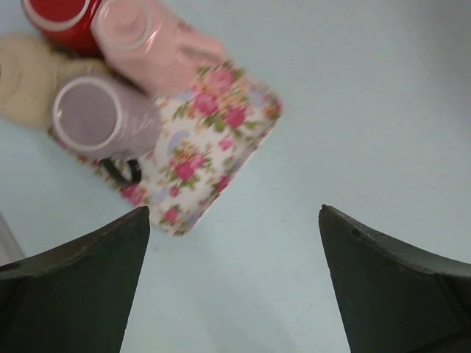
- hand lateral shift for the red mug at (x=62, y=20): 16 cm to the left
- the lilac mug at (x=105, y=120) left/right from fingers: 13 cm to the left
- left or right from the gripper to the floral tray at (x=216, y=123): left
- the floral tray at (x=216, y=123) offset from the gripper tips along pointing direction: 20 cm
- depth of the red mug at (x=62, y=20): 27 cm
